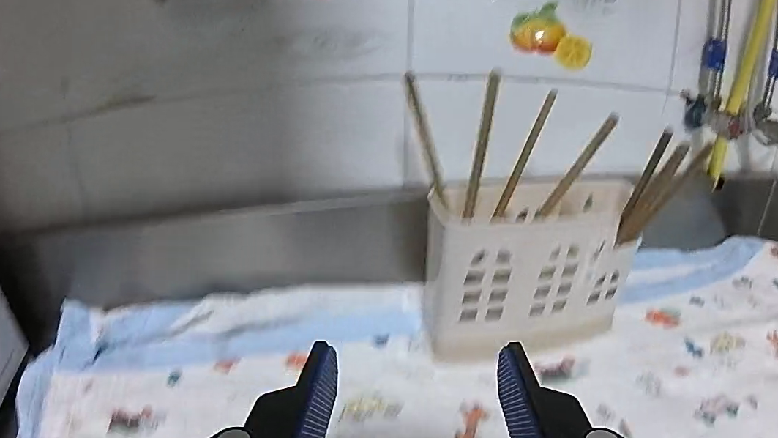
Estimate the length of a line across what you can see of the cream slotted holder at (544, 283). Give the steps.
Physical size ~ 15.1 cm
Edge pixels: (527, 181), (533, 348)
Apparent size = sqrt((533 - 527)**2 + (348 - 181)**2) = 167 px
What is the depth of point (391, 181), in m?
0.445
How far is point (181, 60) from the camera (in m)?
0.332
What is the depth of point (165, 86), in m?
0.338
